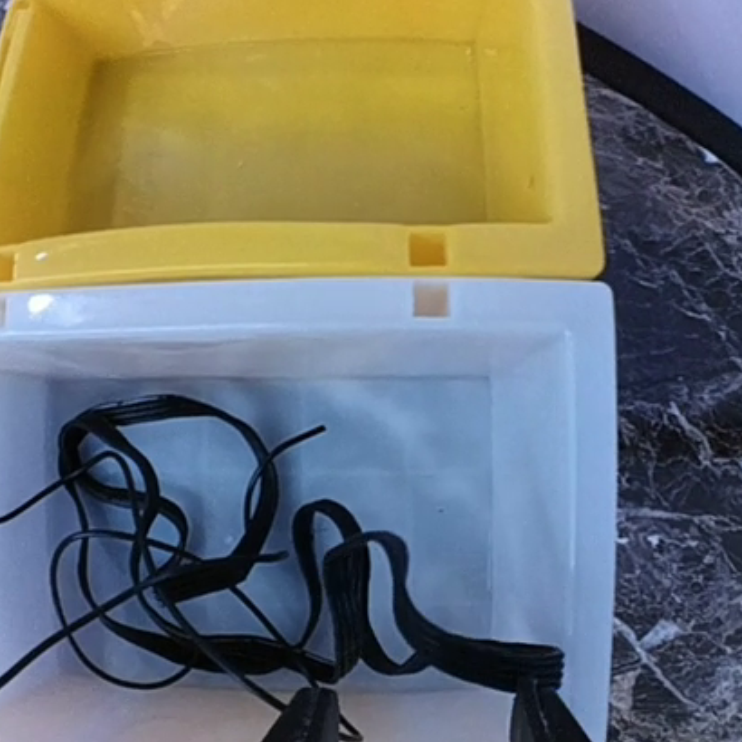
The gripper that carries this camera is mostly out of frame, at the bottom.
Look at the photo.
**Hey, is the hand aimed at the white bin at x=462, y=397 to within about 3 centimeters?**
Yes.

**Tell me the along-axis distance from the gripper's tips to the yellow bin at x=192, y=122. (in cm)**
14.8 centimeters.

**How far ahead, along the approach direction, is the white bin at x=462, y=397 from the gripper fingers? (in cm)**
10.7 centimeters.

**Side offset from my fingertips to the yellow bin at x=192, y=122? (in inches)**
3.1 inches to the left.

